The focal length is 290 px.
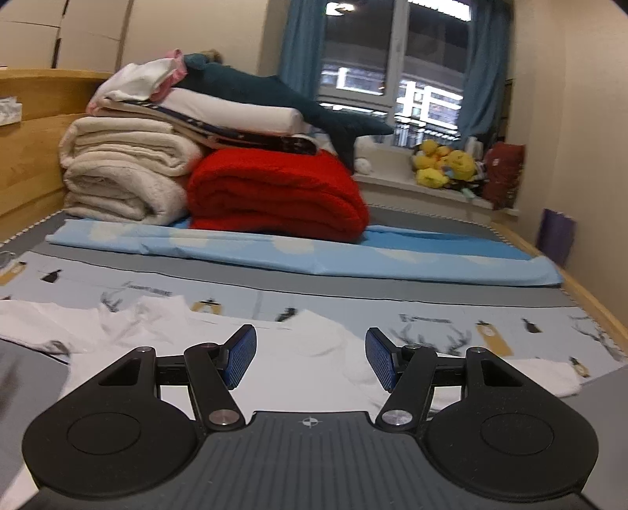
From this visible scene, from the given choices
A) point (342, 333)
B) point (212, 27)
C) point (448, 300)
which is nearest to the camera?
point (342, 333)

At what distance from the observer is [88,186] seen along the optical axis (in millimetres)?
830

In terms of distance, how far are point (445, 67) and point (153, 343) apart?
8.386ft

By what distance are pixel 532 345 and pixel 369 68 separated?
7.088 ft

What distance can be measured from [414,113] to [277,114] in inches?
63.92

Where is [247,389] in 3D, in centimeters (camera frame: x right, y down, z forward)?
(-9.3, 18.5, 39.6)

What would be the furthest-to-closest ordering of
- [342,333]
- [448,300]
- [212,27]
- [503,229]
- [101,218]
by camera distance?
[503,229], [212,27], [101,218], [448,300], [342,333]

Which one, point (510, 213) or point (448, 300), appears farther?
point (510, 213)

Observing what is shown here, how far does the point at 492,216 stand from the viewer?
4.596 feet

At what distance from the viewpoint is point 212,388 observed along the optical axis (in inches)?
2.66

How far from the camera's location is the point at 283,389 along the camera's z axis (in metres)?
0.405

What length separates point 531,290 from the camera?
2.600 ft

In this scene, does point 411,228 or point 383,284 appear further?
point 411,228

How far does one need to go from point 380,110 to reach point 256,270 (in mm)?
1867

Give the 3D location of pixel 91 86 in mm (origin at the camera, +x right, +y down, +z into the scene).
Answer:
(-1028, -832, 896)

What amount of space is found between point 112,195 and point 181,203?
0.916 feet

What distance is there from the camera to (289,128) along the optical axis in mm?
872

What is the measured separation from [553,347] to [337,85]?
2149mm

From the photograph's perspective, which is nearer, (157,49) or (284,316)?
(284,316)

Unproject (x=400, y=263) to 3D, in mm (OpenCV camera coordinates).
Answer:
(259, -1, 820)

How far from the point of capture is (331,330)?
552mm

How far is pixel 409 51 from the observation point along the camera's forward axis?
1.769 m

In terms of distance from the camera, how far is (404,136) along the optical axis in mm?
2076
